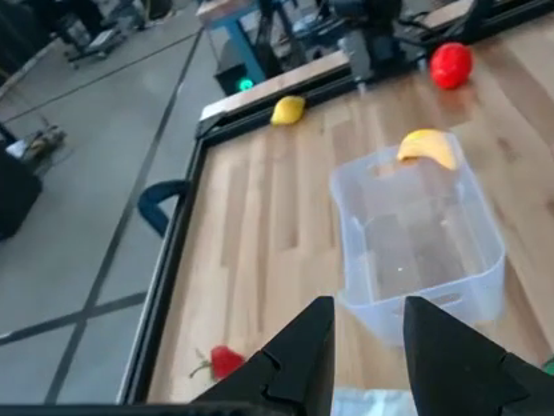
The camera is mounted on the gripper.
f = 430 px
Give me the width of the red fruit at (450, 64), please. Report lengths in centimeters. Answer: around 6.0 centimeters
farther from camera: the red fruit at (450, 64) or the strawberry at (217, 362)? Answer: the red fruit
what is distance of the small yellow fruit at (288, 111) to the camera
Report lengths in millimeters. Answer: around 755 millimeters
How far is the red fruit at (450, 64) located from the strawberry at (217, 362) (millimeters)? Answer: around 515 millimeters
